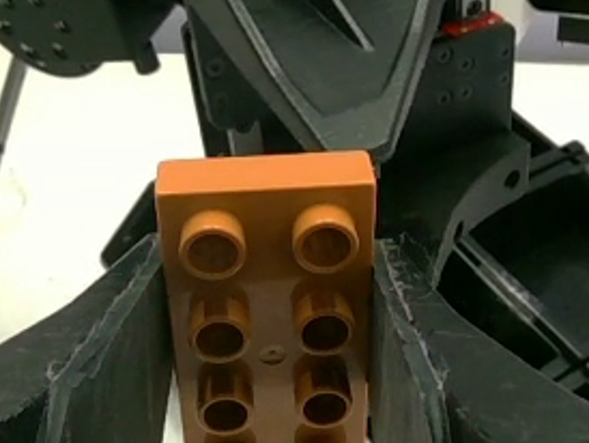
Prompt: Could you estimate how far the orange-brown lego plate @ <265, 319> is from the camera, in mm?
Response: 136 mm.

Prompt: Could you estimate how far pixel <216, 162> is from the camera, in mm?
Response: 128 mm.

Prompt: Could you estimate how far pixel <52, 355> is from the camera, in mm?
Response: 93 mm.

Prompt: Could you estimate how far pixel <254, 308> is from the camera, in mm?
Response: 134 mm.

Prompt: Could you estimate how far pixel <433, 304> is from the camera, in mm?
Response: 111 mm.

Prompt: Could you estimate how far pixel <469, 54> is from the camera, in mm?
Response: 254 mm.

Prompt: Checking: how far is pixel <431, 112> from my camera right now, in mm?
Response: 259 mm.

